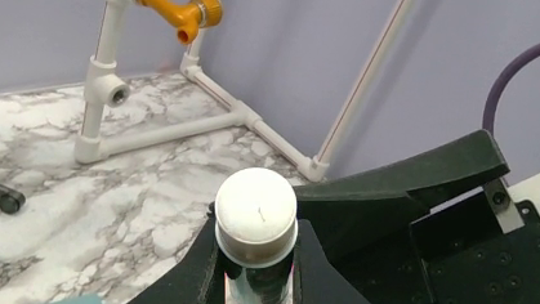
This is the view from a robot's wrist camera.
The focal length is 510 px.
* **object width the white cap located at (257, 205):** 0.7 inches
